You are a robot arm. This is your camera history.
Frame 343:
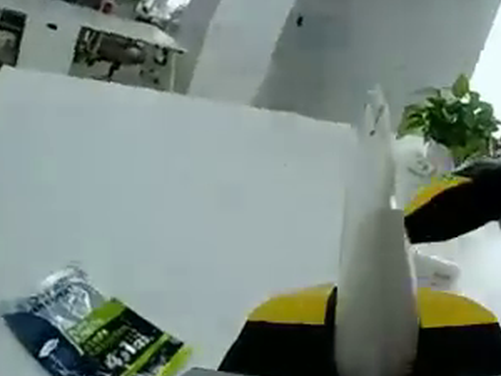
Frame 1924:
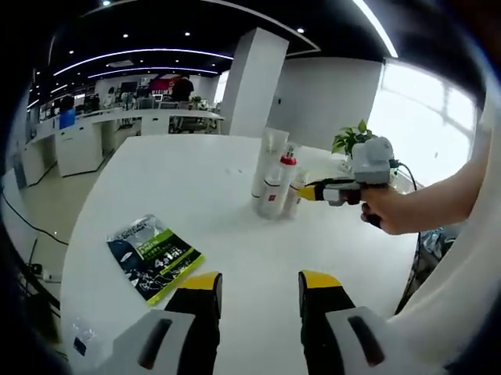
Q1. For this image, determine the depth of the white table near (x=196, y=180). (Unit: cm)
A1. 44.6 cm.

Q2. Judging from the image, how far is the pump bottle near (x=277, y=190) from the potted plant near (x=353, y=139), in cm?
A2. 89.7 cm.

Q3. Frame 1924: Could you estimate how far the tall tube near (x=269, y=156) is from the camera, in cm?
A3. 33.0 cm.

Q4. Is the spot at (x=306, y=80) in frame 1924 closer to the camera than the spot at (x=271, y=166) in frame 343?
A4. No.

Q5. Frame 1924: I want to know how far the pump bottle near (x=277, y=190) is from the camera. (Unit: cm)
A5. 34.2 cm.

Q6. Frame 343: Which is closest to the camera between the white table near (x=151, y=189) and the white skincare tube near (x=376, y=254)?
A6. The white skincare tube.

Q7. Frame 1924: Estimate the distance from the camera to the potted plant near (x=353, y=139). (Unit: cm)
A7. 91.0 cm.

